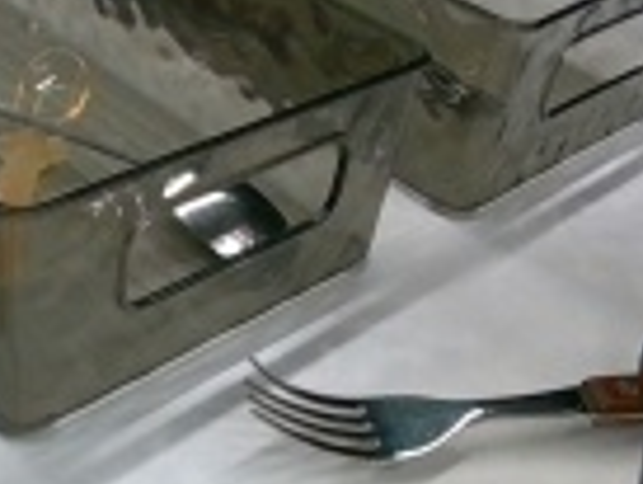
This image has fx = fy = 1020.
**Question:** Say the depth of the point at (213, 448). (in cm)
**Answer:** 27.7 cm

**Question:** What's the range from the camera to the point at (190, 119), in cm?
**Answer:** 40.5 cm

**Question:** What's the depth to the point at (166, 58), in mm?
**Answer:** 405 mm

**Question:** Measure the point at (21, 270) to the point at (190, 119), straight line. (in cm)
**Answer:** 18.3 cm

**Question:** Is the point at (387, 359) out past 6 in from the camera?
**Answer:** Yes

